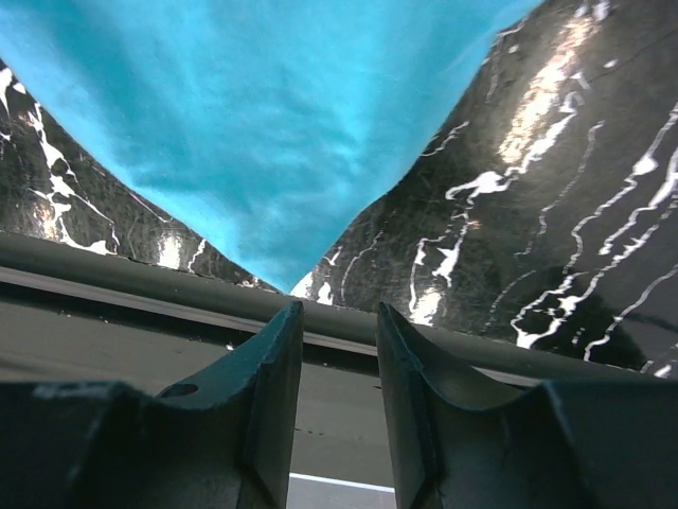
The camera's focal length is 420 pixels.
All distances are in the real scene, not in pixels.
est. distance point (455, 80) to point (55, 30)	11.3 centimetres
point (31, 36) observed depth	11.0 centimetres
farther of point (574, 100) and point (568, 301)	point (568, 301)
point (216, 38) camera distance	12.2 centimetres
point (455, 80) depth estimate	12.3 centimetres
distance camera to point (578, 132)	14.3 centimetres
dist point (574, 100) to point (578, 132)	1.2 centimetres
